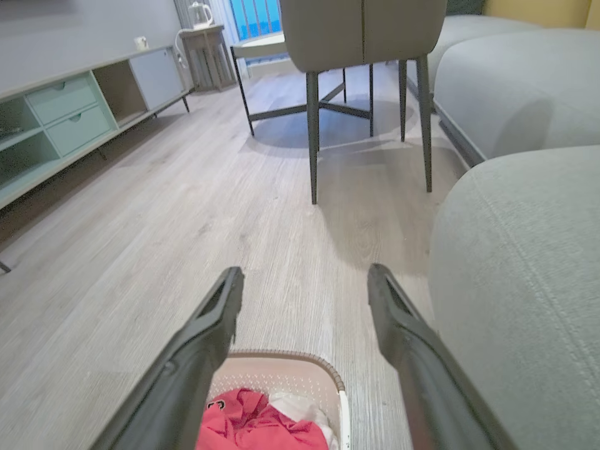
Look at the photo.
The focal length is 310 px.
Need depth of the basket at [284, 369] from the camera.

~48.3 cm

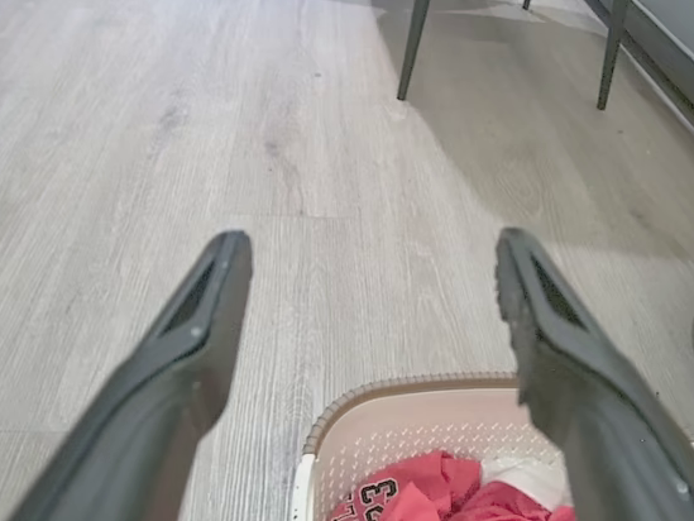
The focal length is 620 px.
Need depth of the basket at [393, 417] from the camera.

~51.1 cm

